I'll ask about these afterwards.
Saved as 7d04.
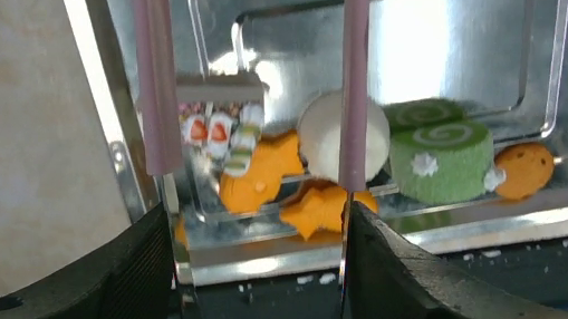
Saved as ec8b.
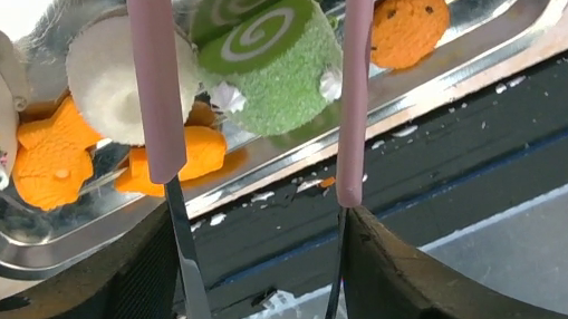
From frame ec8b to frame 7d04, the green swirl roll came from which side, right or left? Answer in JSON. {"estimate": "left"}
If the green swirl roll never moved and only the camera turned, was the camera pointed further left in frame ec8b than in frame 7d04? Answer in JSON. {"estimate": "no"}
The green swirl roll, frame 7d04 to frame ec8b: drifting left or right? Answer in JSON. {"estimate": "left"}
